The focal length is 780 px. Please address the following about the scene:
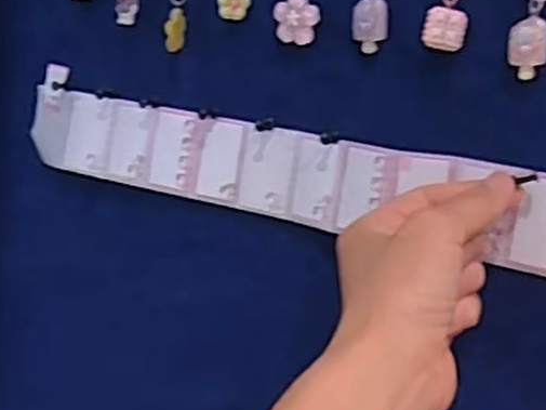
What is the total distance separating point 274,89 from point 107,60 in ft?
0.396

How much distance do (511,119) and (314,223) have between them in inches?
4.84

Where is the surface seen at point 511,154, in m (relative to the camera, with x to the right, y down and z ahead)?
(0.120, -0.025, 0.387)

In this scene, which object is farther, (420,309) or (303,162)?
(303,162)

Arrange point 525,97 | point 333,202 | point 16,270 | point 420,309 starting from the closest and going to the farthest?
point 420,309 < point 525,97 < point 333,202 < point 16,270

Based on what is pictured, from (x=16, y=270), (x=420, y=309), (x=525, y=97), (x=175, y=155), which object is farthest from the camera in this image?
(x=16, y=270)

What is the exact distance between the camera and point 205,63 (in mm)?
463

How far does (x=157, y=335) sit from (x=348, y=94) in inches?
7.95

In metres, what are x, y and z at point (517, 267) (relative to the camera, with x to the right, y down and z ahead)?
(0.125, 0.032, 0.396)

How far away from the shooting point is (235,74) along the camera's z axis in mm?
455

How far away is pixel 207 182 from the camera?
1.551ft

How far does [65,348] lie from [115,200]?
114mm

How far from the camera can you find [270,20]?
17.16 inches

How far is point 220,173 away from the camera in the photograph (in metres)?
0.469

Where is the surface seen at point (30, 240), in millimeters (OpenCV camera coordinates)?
(-169, 25, 551)

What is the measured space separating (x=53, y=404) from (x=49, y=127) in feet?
0.626

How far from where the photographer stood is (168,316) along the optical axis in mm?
500

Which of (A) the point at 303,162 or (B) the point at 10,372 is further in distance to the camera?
(B) the point at 10,372

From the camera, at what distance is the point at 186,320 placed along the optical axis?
492 millimetres

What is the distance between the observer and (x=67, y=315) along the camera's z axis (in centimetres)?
54.1

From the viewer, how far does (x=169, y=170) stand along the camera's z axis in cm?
48.3

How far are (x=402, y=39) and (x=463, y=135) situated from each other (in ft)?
0.195
